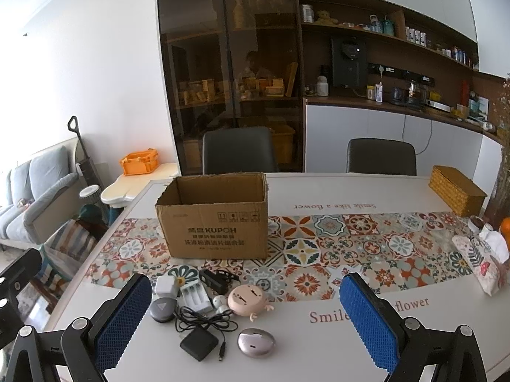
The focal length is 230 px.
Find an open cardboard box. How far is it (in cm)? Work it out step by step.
Pixel: (215, 222)
Edges: (157, 217), (268, 215)
Apparent span = √((268 - 157)² + (217 - 215)²) = 111 px
Physical span ≈ 23.1 cm
Distance = focal length × physical span / apparent span = 230 × 23.1 / 111 = 47.9 cm
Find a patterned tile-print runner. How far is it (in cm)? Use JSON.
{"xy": [335, 248], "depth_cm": 52.5}
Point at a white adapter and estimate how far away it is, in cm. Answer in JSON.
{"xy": [166, 286], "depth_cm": 43.0}
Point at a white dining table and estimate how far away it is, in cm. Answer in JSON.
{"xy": [316, 370], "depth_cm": 28.9}
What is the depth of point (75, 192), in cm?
177.1
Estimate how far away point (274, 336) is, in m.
0.35
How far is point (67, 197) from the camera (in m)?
1.66
